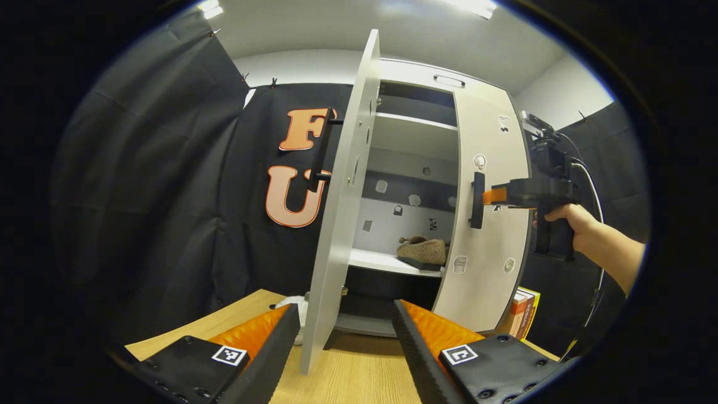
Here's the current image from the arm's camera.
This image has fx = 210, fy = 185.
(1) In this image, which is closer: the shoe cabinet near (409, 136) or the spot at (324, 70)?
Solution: the shoe cabinet near (409, 136)
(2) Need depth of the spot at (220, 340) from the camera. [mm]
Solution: about 62 mm
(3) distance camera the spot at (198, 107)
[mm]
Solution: about 603 mm
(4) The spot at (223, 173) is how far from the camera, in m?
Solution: about 0.830 m
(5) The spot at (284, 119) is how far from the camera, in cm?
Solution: about 99.5 cm
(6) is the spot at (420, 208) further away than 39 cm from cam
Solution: yep
